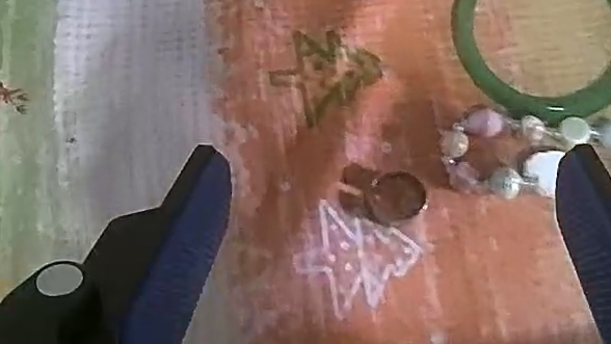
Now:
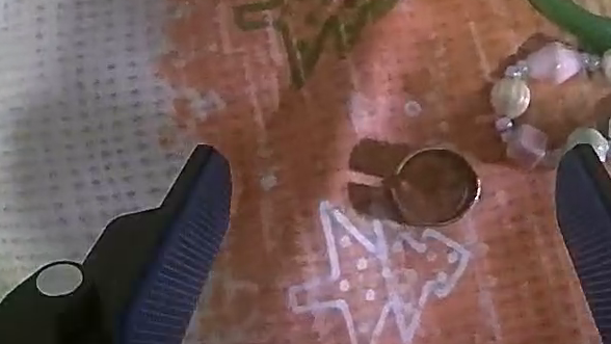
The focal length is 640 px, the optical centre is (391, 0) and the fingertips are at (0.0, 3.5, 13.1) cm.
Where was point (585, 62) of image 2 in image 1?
[508, 124]
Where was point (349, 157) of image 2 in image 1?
[341, 174]
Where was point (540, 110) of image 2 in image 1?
[476, 154]
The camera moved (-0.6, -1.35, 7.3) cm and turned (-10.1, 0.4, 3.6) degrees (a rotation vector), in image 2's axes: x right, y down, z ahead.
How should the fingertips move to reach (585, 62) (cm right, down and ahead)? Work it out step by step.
Match in image 1: (508, 124)
Lens distortion: small
Without the rotation = (508, 124) rotated by (10.1, -0.4, -3.6) degrees = (505, 2)
Parallax in x = 505 - 585 = -80 px
Pixels from centre = 505 - 391 = 114 px
Depth = (focal length * move right - pixels from centre * move ahead) / parallax = (640 * (-0.6) - 114 * 7.3) / (-80) = (-384 - 832.2) / (-80) = -1216.2 / (-80) = 15.2 cm
Right of the camera ≈ 4.8 cm
Down from the camera ≈ 1.5 cm
Offset = (right, down, depth) - fingertips = (4.8, 1.5, 15.2) - (0.0, 3.5, 13.1) = (4.8, -2.0, 2.1) cm
Between the fingers? no
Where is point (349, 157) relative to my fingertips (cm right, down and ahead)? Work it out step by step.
Match in image 1: (341, 174)
Lens distortion: small
Without the rotation = (341, 174) rotated by (10.1, -0.4, -3.6) degrees = (345, 60)
Parallax in y = 60 - 157 = -97 px
Pixels from centre = 60 - 0 = 60 px
Depth = (focal length * move down - pixels from centre * move ahead) / parallax = (640 * (-1.35) - 60 * 7.3) / (-97) = (-864 - 438) / (-97) = -1302 / (-97) = 13.4 cm
Right of the camera = (x - centre x) * depth / focal length = (349 - 391) * 13.4 / 640 = -0.9 cm
Down from the camera = (y - centre y) * depth / focal length = (157 - 0) * 13.4 / 640 = 3.3 cm
Offset = (right, down, depth) - fingertips = (-0.9, 3.3, 13.4) - (0.0, 3.5, 13.1) = (-0.9, -0.2, 0.3) cm
Between the fingers? yes
